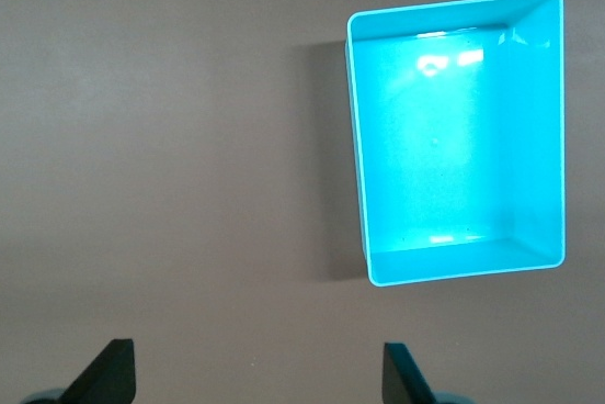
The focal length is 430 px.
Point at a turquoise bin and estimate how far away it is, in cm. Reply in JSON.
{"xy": [457, 81], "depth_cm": 57.7}
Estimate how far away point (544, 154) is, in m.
0.518
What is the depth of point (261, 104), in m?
0.582
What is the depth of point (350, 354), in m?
0.641
